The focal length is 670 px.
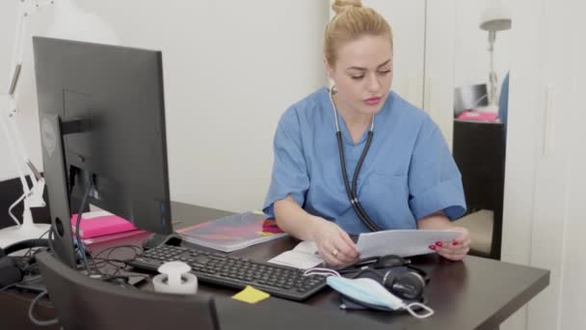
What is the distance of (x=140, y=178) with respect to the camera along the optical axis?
3.77 ft

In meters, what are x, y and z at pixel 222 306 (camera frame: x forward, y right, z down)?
(1.11, -0.12, 0.23)

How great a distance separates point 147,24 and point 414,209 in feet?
3.40

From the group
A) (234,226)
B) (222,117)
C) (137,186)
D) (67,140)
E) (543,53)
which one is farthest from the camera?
(222,117)

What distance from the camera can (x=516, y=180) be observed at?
2113 mm

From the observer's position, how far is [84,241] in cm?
160

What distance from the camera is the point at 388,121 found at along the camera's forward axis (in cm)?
166

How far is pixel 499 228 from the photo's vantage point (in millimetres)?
2232

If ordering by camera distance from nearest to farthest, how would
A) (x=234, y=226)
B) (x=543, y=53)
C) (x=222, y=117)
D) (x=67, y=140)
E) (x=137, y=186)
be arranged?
(x=137, y=186)
(x=67, y=140)
(x=234, y=226)
(x=543, y=53)
(x=222, y=117)

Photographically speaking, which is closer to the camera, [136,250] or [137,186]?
[137,186]

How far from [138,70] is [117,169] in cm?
21

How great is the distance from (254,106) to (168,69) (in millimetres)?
459

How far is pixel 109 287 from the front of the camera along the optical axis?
750mm

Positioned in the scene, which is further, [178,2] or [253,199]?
[253,199]

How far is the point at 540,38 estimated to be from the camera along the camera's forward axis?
1.99m

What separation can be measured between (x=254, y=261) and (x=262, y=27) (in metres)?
1.39

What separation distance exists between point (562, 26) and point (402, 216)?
0.80 meters

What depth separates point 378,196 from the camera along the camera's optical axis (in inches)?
63.7

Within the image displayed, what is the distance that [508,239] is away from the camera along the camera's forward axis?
2170 mm

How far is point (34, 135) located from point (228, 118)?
75 centimetres

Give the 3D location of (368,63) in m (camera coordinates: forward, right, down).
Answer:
(1.58, 0.18, -0.24)

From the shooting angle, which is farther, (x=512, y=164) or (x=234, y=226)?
(x=512, y=164)

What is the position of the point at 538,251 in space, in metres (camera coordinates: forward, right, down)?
(2.10, 0.77, 0.27)
